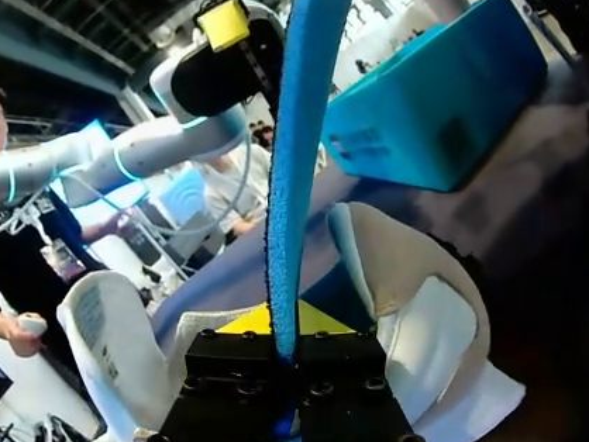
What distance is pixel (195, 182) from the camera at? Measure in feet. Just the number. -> 10.1
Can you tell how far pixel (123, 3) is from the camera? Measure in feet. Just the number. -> 11.8
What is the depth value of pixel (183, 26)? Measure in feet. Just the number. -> 16.8
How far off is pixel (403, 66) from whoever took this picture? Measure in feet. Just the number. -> 0.8
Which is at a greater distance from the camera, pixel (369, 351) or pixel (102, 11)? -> pixel (102, 11)
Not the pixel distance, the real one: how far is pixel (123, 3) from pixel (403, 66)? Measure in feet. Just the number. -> 19.5
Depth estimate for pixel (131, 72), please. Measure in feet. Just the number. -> 18.3
